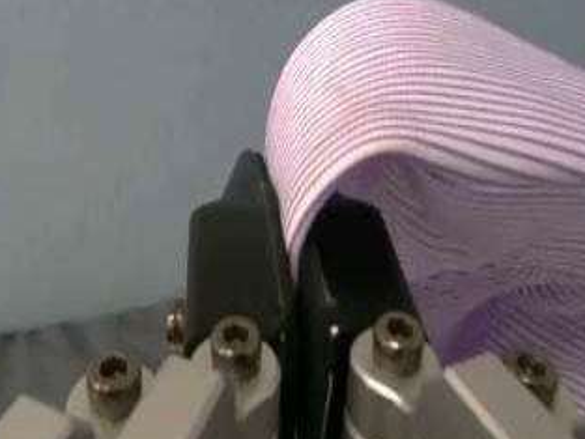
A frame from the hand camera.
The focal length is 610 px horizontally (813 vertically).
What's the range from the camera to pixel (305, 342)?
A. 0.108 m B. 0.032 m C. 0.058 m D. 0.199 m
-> A
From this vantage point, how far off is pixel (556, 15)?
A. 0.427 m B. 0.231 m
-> A
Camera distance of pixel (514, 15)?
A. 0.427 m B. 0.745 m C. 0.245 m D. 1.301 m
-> A
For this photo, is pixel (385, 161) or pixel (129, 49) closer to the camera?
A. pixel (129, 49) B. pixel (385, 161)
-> B
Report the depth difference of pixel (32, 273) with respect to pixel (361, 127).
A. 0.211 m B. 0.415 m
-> B
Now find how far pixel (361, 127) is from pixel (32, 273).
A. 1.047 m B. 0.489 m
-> B
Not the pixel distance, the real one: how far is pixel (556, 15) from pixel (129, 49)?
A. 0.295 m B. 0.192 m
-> A
